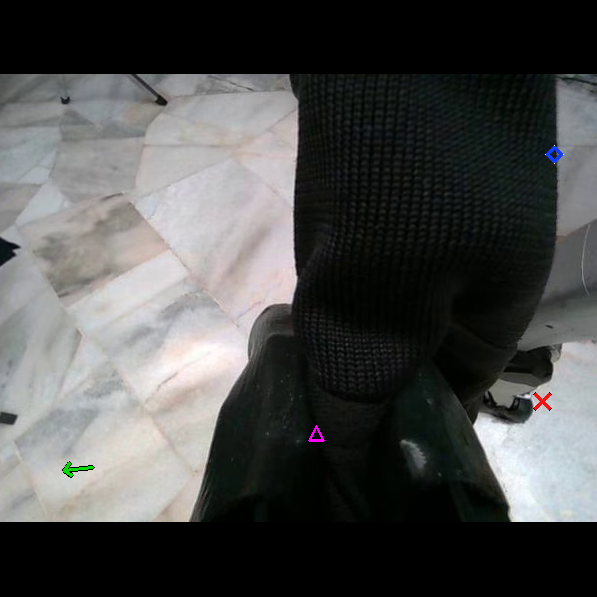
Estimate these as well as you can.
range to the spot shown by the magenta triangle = 2 inches
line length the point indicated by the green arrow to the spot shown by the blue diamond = 39 inches
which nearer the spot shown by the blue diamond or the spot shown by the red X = The spot shown by the blue diamond
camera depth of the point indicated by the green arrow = 31 inches
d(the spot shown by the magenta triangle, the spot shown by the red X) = 32 inches
